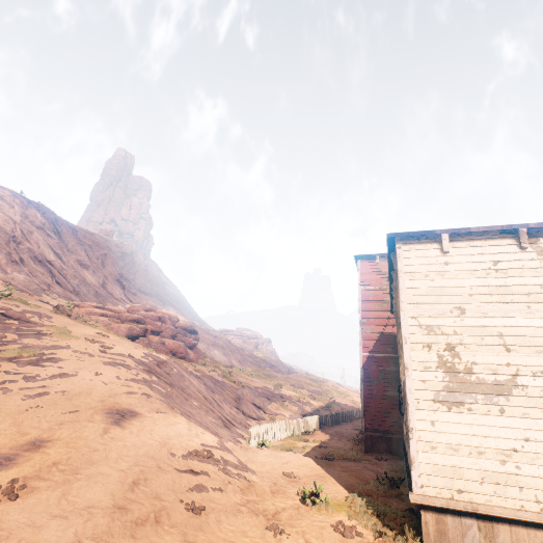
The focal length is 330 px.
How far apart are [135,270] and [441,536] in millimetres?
71545

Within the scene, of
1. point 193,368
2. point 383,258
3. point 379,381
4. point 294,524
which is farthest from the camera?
point 193,368

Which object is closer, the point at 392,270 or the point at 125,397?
the point at 392,270

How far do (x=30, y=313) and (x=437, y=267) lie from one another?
2090 cm

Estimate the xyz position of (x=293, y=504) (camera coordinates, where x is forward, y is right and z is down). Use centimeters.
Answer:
(959, 62, 642)

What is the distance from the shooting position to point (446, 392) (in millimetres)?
7757

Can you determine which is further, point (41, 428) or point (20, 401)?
point (20, 401)

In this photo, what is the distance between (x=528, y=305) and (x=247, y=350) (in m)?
56.9

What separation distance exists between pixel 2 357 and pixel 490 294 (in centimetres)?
1795

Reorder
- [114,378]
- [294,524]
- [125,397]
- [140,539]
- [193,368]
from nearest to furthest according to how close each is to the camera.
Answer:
[140,539]
[294,524]
[125,397]
[114,378]
[193,368]

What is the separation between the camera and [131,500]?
7236 millimetres

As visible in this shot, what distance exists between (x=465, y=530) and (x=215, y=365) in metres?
30.0

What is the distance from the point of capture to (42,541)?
569 centimetres

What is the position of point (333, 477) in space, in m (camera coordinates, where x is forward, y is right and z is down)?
(12.70, 2.33, 7.57)

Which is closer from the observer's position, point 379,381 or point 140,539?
point 140,539

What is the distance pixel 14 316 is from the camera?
60.3ft

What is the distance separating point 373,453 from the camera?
17699 millimetres

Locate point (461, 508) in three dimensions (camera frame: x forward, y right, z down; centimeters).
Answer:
(697, 390, 482)

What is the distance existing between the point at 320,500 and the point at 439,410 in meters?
4.71

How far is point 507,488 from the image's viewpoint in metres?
6.90

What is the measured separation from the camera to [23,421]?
33.0 feet

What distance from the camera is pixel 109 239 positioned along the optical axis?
67.8m

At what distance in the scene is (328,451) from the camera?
17057 millimetres
